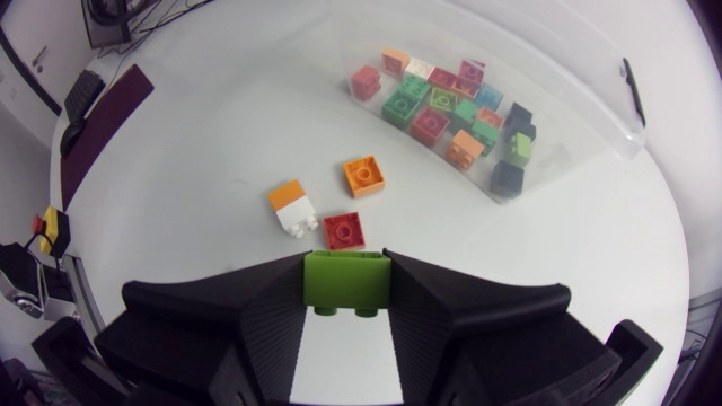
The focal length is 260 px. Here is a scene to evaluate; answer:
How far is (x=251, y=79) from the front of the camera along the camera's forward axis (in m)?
0.343

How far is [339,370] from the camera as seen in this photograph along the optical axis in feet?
0.624

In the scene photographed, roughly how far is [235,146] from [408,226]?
22.4cm

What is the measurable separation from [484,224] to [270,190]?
0.750 ft

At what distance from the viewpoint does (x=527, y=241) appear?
0.226 meters

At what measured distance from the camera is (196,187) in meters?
0.273

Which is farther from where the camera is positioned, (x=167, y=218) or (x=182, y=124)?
(x=182, y=124)

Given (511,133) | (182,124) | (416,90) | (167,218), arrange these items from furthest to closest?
(182,124) > (167,218) > (416,90) > (511,133)

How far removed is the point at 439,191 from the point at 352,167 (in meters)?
0.093

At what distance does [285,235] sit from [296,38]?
1.100ft

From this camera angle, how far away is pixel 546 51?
364mm

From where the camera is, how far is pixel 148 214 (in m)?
0.262

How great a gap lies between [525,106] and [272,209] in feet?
0.794

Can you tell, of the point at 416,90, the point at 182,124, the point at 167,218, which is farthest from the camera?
the point at 182,124

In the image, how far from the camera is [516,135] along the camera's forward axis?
0.524 feet

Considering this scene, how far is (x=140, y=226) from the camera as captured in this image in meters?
0.256

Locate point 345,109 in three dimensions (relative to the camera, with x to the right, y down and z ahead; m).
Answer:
(-0.006, -0.098, 0.304)

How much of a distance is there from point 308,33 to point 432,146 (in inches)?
12.04

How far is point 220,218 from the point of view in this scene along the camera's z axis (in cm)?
25.5

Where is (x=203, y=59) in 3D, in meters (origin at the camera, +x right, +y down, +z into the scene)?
(-0.283, -0.252, 0.388)

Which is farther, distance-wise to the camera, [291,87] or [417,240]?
[291,87]

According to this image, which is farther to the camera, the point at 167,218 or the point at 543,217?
the point at 167,218

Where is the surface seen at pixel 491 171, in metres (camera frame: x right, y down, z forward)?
(0.133, -0.017, 0.218)
